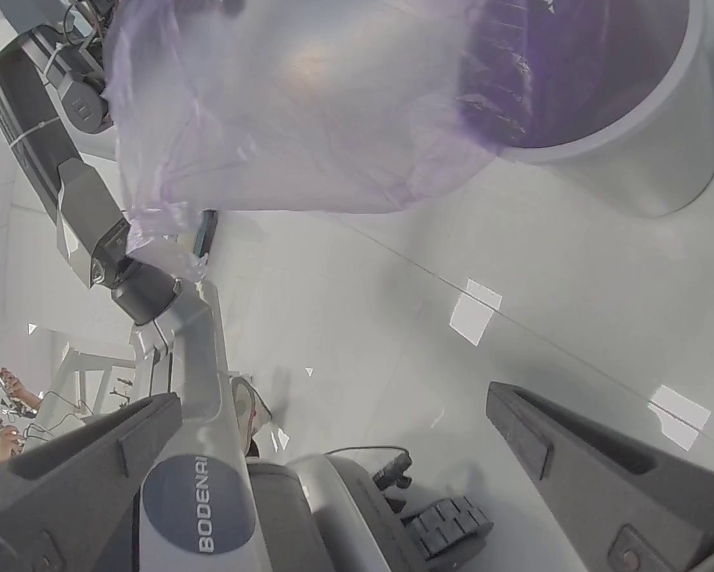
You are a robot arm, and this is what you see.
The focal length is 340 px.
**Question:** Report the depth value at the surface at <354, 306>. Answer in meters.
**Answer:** roughly 0.847 m

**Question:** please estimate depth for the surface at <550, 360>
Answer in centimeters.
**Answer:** roughly 40.7 cm

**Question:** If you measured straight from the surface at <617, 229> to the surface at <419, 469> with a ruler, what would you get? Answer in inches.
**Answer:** roughly 19.2 in

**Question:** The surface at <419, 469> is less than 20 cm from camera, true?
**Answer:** no

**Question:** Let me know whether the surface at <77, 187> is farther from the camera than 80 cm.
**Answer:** no

